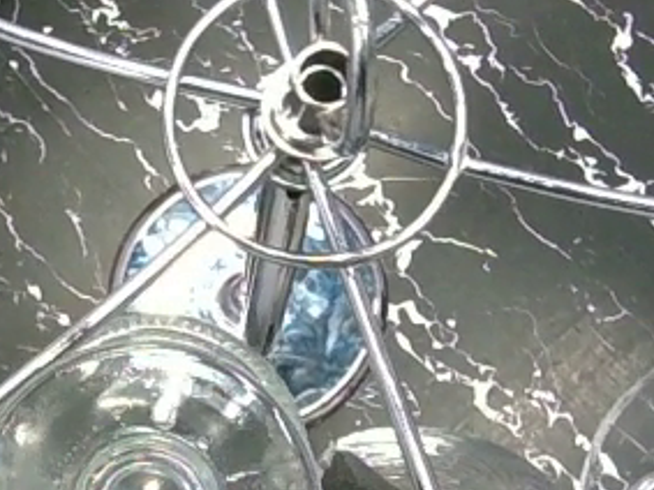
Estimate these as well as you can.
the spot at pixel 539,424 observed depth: 19 in
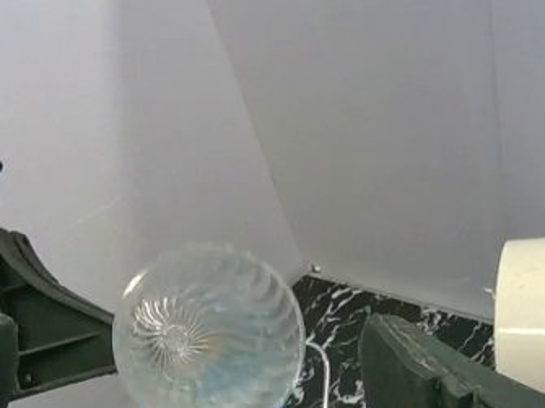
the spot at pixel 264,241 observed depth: 44 in
